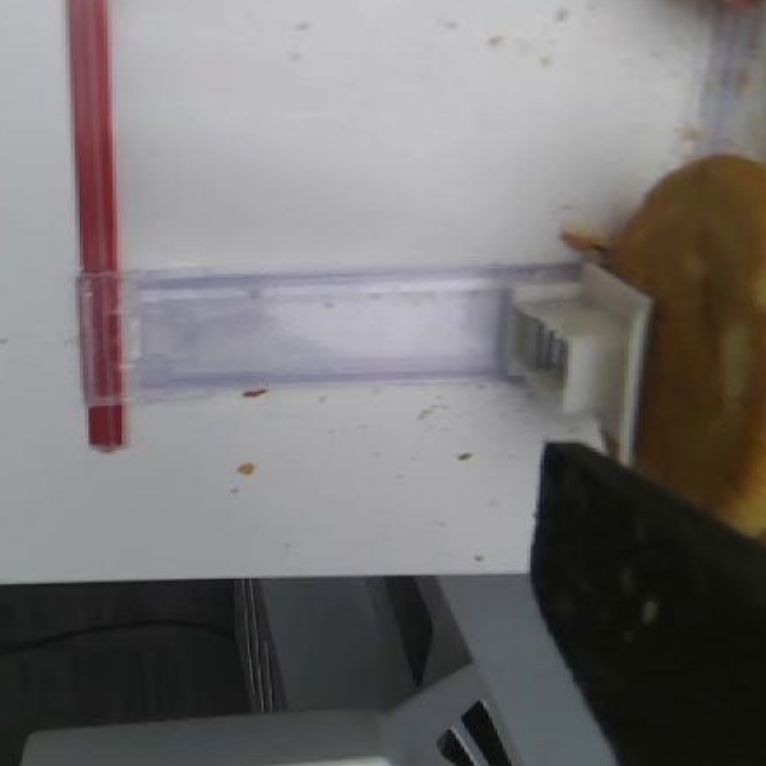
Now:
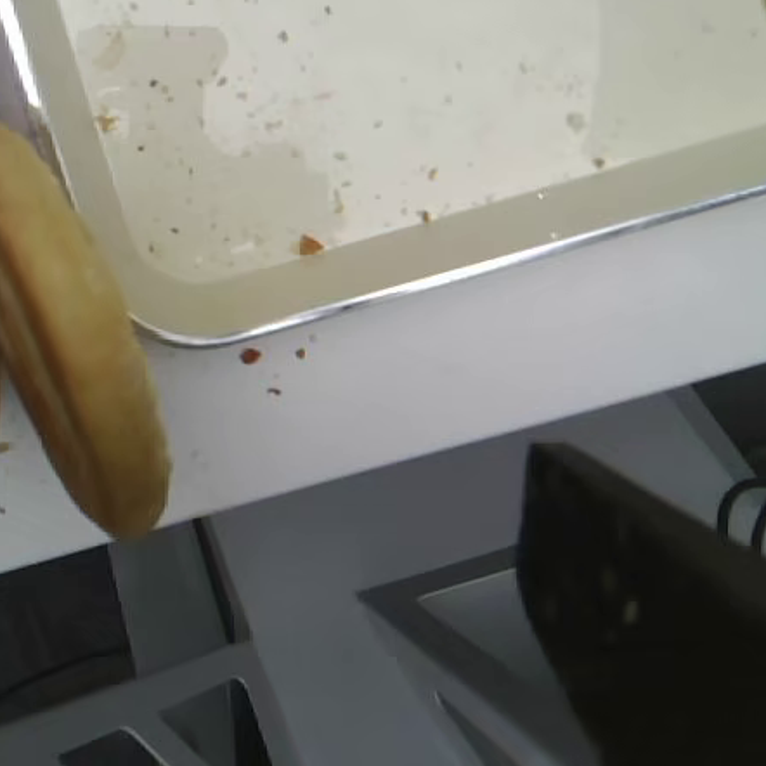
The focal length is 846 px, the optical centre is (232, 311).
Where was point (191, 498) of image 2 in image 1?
hidden
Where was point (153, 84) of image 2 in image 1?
out of view
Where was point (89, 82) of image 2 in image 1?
out of view
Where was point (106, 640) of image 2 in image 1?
[167, 600]
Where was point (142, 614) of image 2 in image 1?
[289, 596]
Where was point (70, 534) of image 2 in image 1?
hidden
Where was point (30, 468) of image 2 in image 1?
hidden
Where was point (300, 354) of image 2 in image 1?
out of view
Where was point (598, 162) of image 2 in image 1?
out of view
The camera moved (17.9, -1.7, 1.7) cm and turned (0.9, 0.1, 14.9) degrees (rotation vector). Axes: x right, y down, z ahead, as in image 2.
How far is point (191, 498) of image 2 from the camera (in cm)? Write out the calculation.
Same point in image 1: hidden, so can't triangulate
Depth by eye ≈ 25.6 cm
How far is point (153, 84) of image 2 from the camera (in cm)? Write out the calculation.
Same point in image 1: out of view, so can't triangulate
Depth by eye ≈ 22.0 cm
